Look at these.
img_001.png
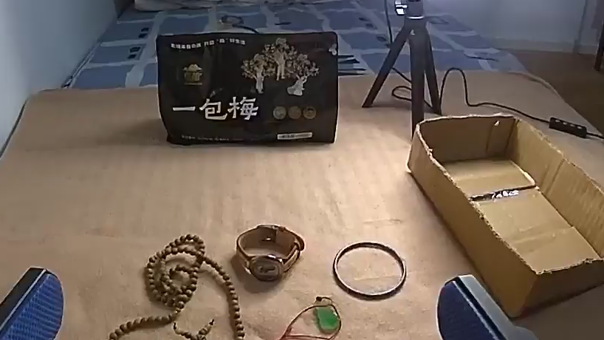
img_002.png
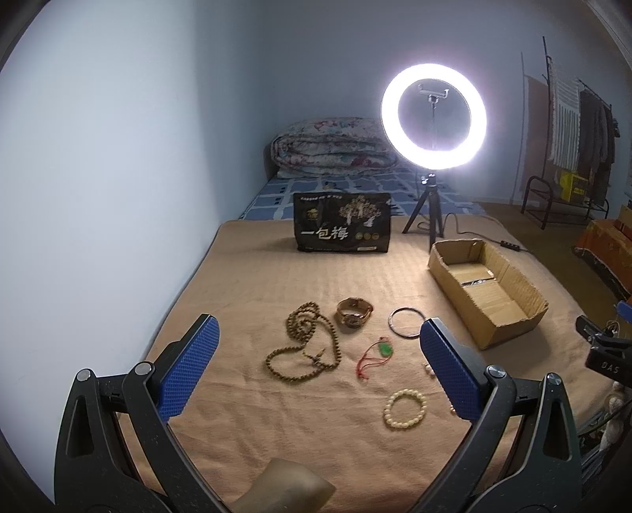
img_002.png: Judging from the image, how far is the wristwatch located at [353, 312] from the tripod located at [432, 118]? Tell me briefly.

Roughly 47.1 centimeters.

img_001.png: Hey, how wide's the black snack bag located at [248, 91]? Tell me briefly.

I'd say 14.7 centimeters.

